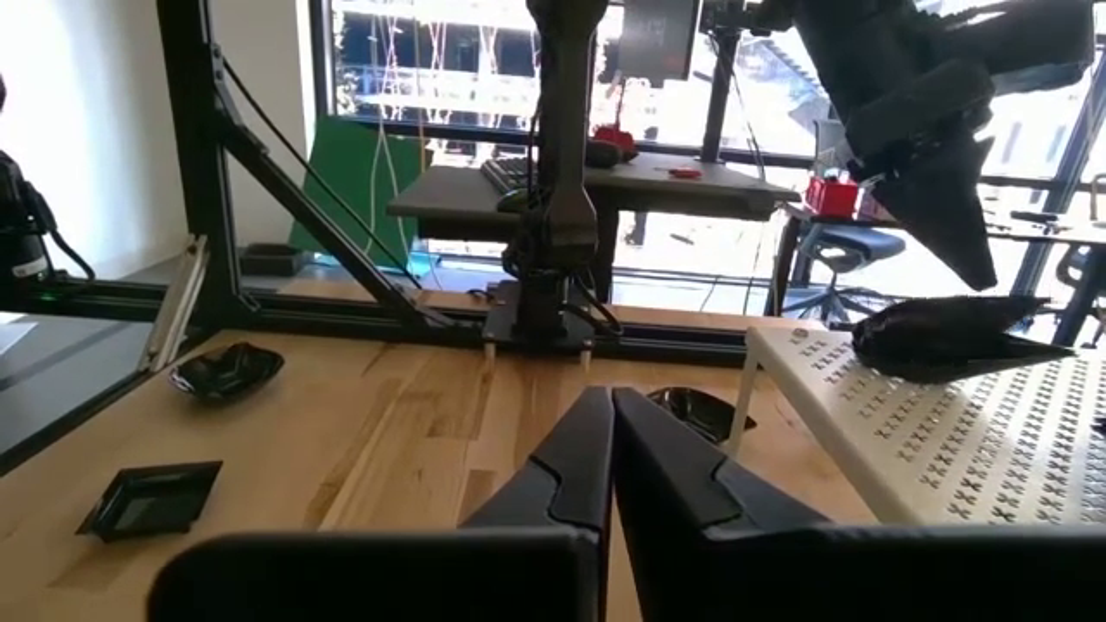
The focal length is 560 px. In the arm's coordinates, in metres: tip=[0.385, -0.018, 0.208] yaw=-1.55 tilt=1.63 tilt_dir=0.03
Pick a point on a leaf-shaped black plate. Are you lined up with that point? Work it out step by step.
Leaf-shaped black plate: pixel (942, 332)
Spot straight below the gripper: below the picture
Gap right in the picture ≈ 0.188 m
Gap up in the picture ≈ 0.171 m
Picture right, in the arm's axes = (cos(yaw), sin(yaw)) = (cos(-1.55), sin(-1.55)) = (0.021, -1.000)
Picture up, in the arm's axes = (-sin(yaw), cos(yaw)) = (1.000, 0.021)
Move = gap right × picture right + gap up × picture up = 0.188 × (0.021, -1.000) + 0.171 × (1.000, 0.021) = (0.175, -0.184) m
Goal = tip + move = (0.385, -0.018) + (0.175, -0.184) = (0.560, -0.202) m
Distance to move = √(0.175² + (-0.184)²) = 0.254 m
Lined up (within 0.02 m)? 0.254 ≥ 0.02, so no
